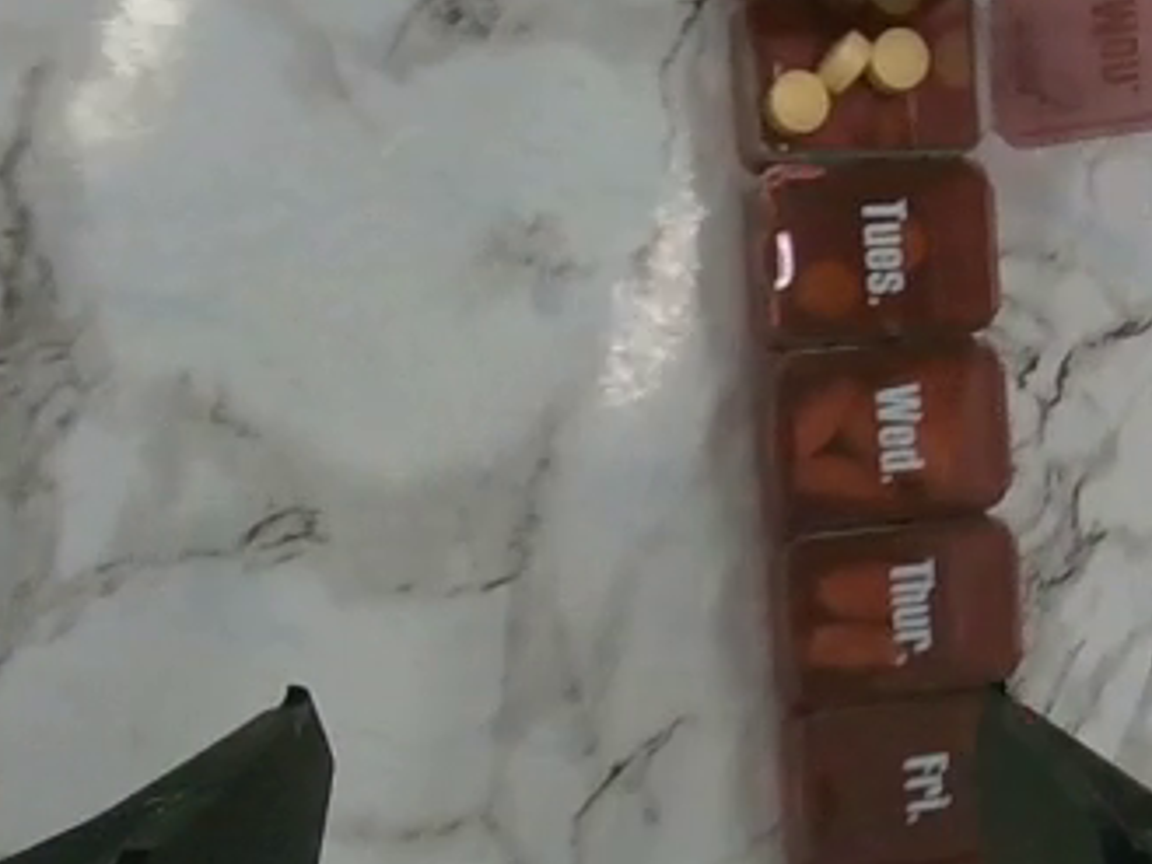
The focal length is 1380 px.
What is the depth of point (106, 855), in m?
0.103
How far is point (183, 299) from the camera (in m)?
0.216
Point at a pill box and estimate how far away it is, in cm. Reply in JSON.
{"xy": [873, 250], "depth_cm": 21.6}
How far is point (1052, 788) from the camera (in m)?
0.118
